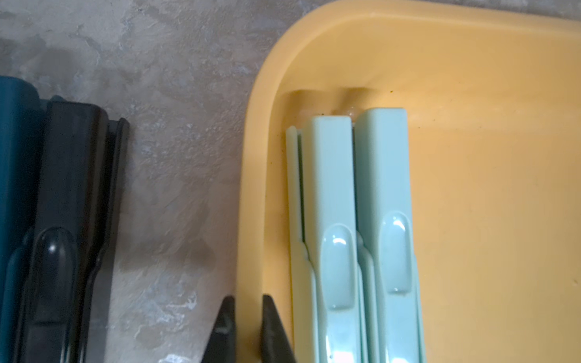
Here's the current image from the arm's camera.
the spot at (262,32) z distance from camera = 15.4 cm.
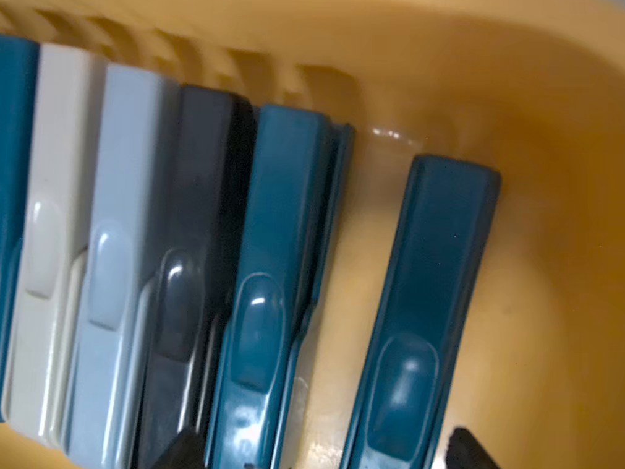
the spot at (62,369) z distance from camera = 15.6 cm.
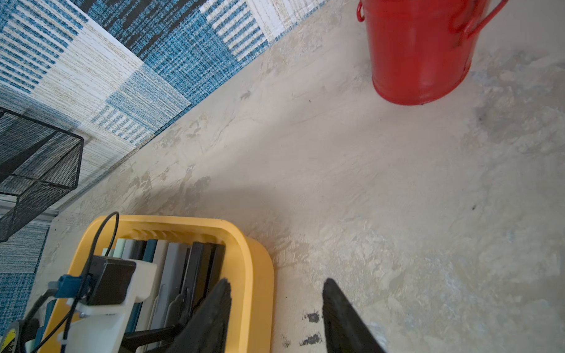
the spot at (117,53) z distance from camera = 36.1 cm.
